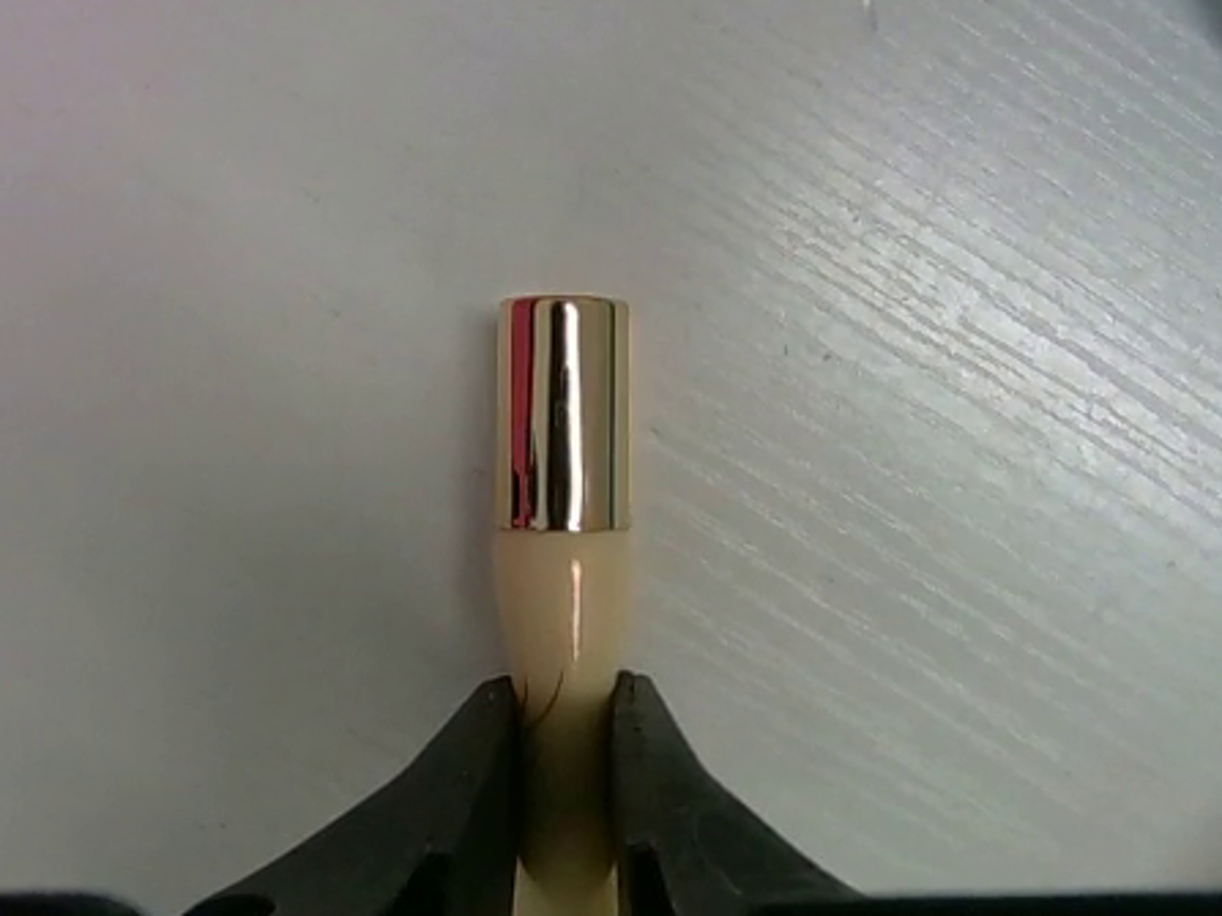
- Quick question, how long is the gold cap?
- Approximately 3.1 cm
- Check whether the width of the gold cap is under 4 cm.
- Yes
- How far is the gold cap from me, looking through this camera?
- Approximately 14.4 cm
